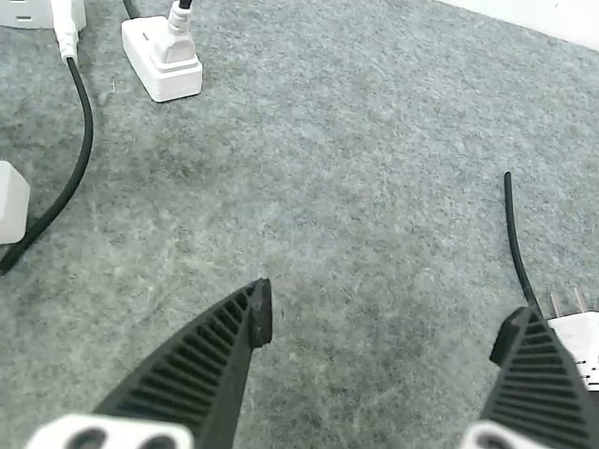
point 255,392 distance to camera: 16.6 cm.
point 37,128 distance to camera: 20.3 cm.
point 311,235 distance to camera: 20.9 cm.
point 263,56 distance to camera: 27.1 cm.
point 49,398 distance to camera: 14.8 cm.
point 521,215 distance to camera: 25.6 cm.
